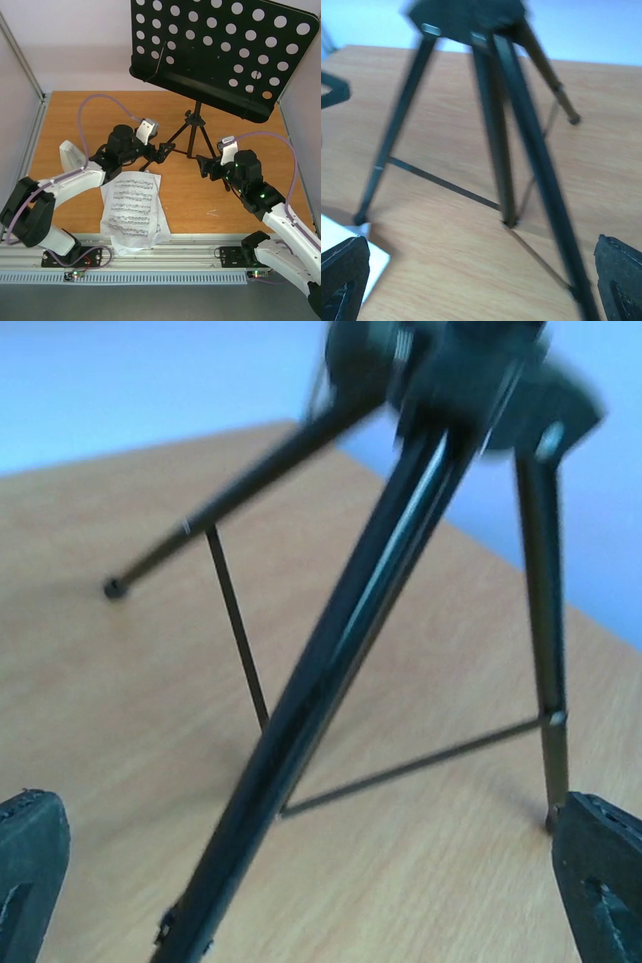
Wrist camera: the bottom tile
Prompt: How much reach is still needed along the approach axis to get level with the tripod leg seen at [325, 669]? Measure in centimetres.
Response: Roughly 5.0 centimetres.

